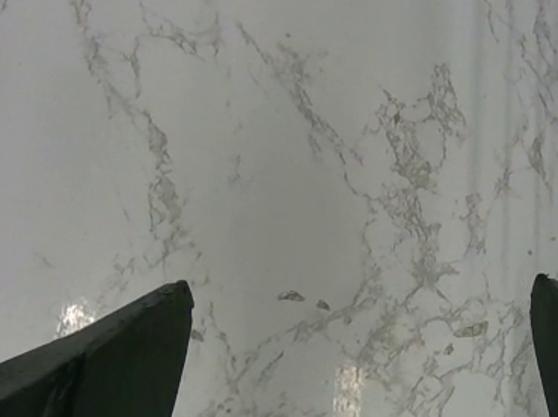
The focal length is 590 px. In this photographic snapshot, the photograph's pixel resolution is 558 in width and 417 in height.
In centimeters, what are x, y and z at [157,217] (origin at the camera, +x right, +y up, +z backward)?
(-7.0, -0.6, -36.3)

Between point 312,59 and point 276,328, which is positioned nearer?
point 276,328

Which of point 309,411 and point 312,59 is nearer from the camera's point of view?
point 309,411

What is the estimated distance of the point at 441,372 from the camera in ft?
1.247

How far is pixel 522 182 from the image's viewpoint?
40.7 centimetres

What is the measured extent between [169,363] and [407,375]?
0.272 metres

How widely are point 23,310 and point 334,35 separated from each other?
0.251 metres

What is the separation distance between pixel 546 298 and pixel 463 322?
27.2 cm

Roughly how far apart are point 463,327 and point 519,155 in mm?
131

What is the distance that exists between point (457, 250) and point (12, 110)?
0.285 m

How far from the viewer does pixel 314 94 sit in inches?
15.27

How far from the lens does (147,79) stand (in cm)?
37.1

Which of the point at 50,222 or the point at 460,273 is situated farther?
the point at 460,273

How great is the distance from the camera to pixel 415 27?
40.6cm

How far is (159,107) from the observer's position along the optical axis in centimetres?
37.0

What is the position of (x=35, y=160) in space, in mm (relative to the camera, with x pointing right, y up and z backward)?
(-136, 27, -355)

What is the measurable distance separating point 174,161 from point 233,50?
3.17 inches

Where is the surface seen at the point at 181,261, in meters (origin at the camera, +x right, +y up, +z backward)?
(-0.057, -0.032, -0.362)

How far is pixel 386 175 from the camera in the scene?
1.279 ft

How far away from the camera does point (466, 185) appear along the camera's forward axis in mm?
399

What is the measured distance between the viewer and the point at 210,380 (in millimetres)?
356
